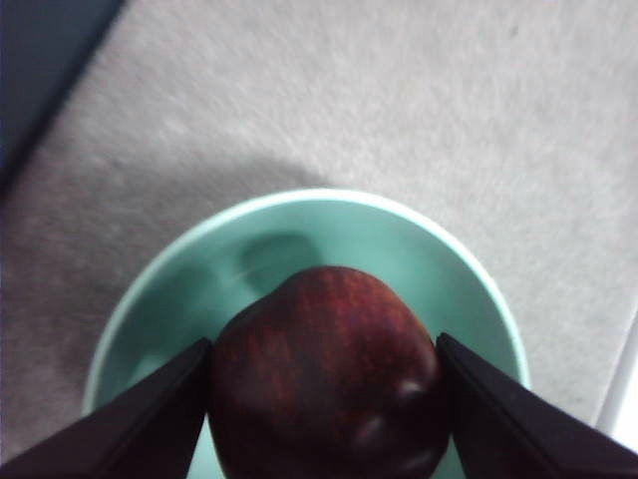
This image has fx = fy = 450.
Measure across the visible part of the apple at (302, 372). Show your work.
True size ≈ 5.5 cm
Endpoints: (210, 372), (441, 372)
Size in the image = 441 - 210 = 231 px
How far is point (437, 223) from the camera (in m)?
0.193
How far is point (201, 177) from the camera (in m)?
0.178
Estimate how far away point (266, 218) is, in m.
0.134
